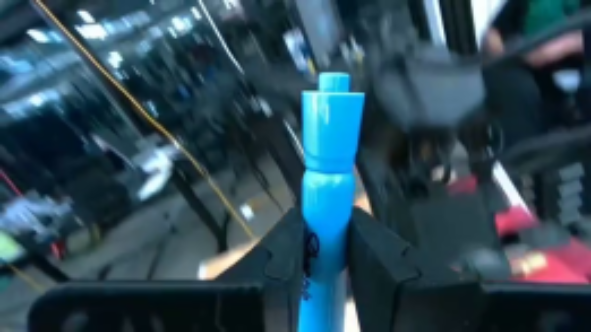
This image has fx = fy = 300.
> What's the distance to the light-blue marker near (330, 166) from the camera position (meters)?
roughly 0.10 m
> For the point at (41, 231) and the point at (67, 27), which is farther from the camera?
the point at (67, 27)
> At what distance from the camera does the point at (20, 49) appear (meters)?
roughly 2.76 m
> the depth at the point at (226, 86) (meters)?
roughly 3.00 m
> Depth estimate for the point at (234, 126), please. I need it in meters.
roughly 3.09 m
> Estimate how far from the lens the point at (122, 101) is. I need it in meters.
roughly 3.00 m
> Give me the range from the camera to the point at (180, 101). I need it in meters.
roughly 3.04 m
